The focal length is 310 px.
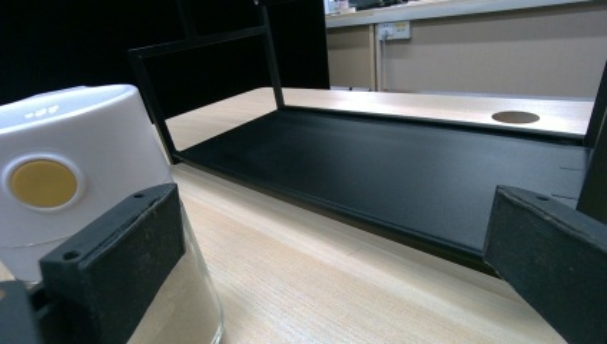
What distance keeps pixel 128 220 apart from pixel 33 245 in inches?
1.10

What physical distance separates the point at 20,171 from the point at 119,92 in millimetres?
30

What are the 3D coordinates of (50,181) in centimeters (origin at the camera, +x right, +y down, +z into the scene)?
(-5.3, 0.2, 6.4)

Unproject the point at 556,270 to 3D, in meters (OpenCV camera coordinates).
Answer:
(0.053, 0.020, 0.064)

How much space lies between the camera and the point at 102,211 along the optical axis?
7.0cm

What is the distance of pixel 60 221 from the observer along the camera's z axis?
0.069 meters

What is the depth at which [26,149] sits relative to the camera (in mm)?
61

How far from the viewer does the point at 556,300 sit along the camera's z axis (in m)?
0.065

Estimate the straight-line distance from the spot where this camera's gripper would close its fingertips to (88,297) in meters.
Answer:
0.077

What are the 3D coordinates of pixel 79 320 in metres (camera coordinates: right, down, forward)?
(-0.037, 0.024, 0.051)

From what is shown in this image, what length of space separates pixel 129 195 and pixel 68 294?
0.027 m

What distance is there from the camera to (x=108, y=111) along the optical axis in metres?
0.071

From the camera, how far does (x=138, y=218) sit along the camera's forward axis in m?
0.064

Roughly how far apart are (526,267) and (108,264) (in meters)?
0.088

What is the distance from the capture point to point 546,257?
6.6cm

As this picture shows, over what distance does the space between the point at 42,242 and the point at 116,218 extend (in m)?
0.024

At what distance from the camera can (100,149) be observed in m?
0.070

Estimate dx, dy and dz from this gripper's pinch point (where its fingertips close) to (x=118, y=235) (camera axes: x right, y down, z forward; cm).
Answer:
(-4.3, 0.5, -5.5)

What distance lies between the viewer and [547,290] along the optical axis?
0.067 metres
